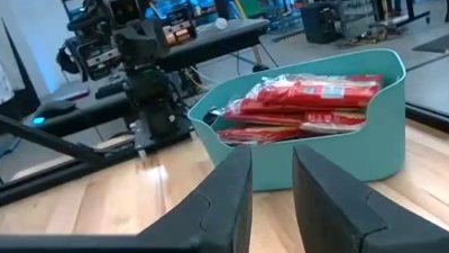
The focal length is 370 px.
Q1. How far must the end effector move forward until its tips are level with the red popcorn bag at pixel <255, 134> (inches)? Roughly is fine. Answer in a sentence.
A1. Along where the gripper points, the separation between its tips and the red popcorn bag at pixel <255, 134> is 12in.

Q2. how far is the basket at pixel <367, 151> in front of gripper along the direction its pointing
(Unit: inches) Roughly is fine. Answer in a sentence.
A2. The axial distance from the jaws to the basket at pixel <367, 151> is 10in.

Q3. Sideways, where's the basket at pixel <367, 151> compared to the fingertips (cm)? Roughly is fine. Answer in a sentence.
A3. I need to move sideways to line up with the basket at pixel <367, 151>, and the move is 13cm to the right.

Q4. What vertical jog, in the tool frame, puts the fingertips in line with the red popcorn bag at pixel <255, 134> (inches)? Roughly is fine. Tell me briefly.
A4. The gripper should go 6in down.

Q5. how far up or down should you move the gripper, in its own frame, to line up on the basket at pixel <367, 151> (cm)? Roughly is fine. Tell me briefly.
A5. It's 15cm down.

